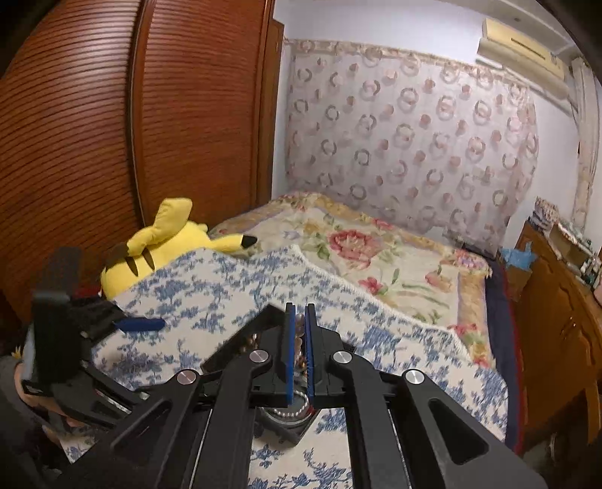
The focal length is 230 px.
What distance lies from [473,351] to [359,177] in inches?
67.14

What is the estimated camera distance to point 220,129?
0.94 metres

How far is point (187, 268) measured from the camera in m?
0.43

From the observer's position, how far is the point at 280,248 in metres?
0.92

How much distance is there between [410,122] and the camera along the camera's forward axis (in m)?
1.50

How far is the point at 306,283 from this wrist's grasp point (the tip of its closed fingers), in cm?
62.2

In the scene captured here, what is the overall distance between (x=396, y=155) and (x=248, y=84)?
4.266ft

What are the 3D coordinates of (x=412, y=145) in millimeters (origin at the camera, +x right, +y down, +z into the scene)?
(915, -883, 1583)

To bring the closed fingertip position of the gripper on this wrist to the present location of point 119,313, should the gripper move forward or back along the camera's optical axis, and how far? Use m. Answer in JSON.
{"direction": "forward", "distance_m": 0.060}

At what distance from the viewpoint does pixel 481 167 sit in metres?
1.34

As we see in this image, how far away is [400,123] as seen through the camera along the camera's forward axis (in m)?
1.55

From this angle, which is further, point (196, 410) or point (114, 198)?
point (114, 198)

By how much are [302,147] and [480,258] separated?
1.78 meters

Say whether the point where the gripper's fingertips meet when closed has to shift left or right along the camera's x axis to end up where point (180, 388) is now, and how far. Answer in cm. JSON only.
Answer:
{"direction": "left", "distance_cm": 4.0}

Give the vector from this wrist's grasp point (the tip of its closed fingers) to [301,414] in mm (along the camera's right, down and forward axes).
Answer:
(1, 148, 90)

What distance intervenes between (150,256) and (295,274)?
1.537 ft

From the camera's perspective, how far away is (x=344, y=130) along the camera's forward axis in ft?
5.89

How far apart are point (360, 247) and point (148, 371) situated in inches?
39.59

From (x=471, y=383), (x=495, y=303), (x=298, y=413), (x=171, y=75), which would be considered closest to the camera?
(x=298, y=413)

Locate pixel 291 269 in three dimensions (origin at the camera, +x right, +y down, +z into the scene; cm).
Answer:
(-2.9, 5.3, 79.1)

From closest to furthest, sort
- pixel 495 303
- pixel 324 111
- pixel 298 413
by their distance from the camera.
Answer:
pixel 298 413 → pixel 495 303 → pixel 324 111

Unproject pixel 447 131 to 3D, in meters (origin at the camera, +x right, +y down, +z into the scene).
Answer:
(1.168, -0.971, 1.370)

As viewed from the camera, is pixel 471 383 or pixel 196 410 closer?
pixel 196 410

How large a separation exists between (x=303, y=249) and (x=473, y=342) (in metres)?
0.80

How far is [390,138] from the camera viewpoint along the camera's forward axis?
5.399ft

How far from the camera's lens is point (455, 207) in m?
1.61

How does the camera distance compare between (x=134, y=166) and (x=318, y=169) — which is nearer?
(x=134, y=166)
